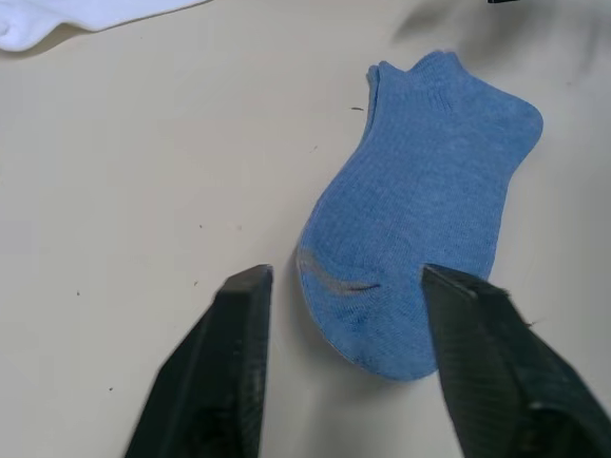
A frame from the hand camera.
The point at (492, 95) is how far from the camera, in millimeters? A rough figure will do.
Answer:
About 260 millimetres
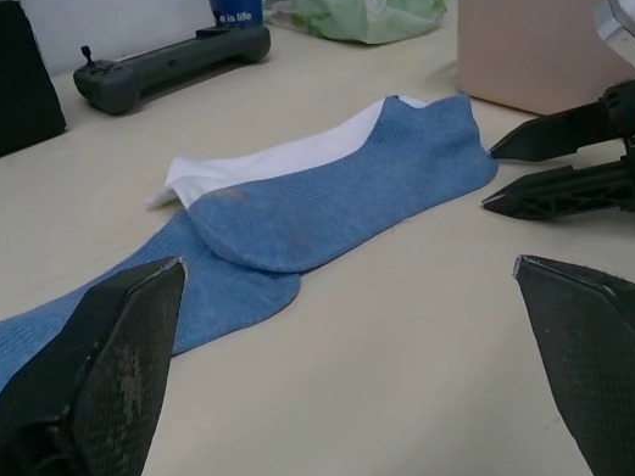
The point at (628, 342) is how far from the camera, in millimeters? A rough figure will do.
Answer:
About 68 millimetres
